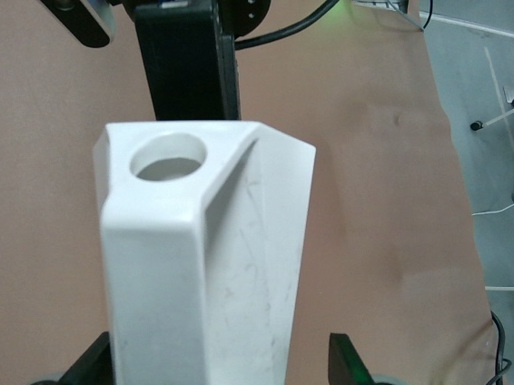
Measured at the fingertips, my distance to the cup at pixel 199,299 is 3 in.
